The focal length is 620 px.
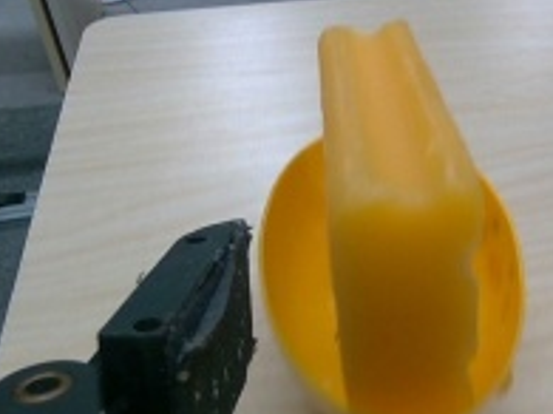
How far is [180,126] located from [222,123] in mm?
23

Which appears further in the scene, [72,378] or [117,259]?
[117,259]

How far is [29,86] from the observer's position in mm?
1776

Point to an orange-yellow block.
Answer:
(398, 219)

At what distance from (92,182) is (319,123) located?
120mm

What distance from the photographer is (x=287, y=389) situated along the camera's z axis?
21.0 cm

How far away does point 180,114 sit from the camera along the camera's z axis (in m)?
0.360

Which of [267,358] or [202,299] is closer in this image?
[202,299]

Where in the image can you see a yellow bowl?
(299, 290)

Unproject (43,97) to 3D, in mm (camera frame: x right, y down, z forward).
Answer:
(-597, -285, 1730)

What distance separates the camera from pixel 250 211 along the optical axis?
0.289m

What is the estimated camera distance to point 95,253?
0.276 metres

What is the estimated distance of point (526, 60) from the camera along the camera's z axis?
377 mm

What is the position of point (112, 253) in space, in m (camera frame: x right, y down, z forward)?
(-0.068, 0.020, 0.275)

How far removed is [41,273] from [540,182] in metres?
0.225

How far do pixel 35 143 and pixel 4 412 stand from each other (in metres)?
1.598

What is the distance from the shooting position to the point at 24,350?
0.787 feet

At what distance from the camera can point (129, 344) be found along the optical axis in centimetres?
7.0

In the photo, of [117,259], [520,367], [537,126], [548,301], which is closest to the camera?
[520,367]
